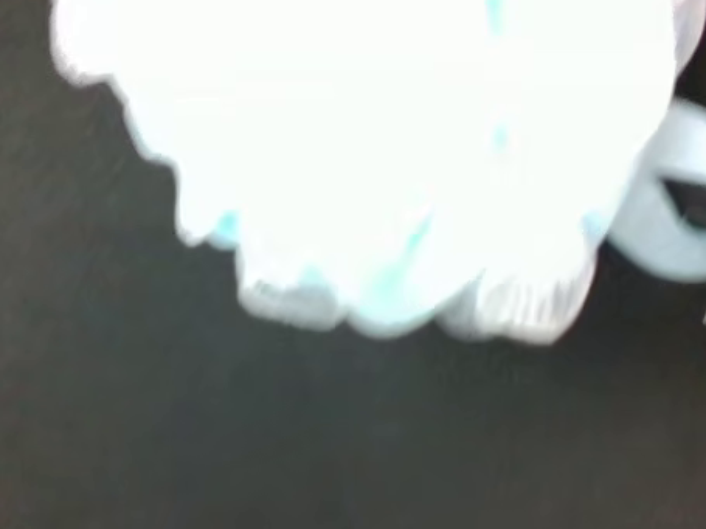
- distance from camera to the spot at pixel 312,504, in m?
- 0.283m
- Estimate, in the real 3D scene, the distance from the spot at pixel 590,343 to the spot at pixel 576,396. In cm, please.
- 1.6cm
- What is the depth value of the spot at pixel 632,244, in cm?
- 26.3cm
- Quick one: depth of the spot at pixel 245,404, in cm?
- 27.8cm
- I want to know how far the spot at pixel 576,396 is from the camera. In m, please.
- 0.275m
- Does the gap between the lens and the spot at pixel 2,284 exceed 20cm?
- yep
